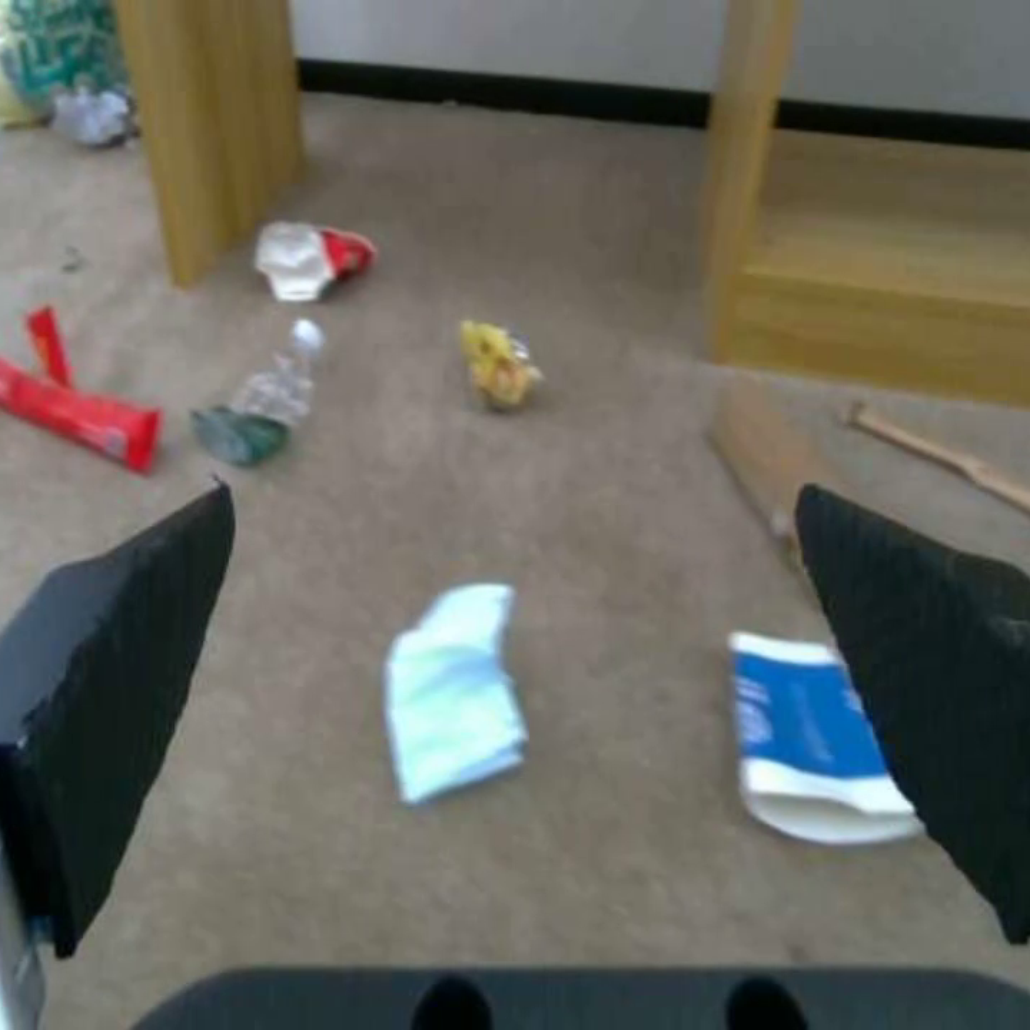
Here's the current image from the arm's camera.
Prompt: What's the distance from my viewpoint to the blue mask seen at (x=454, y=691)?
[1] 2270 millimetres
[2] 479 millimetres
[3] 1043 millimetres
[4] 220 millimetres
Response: [2]

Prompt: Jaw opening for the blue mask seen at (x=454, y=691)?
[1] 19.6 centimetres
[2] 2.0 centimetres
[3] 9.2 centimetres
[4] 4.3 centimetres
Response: [3]

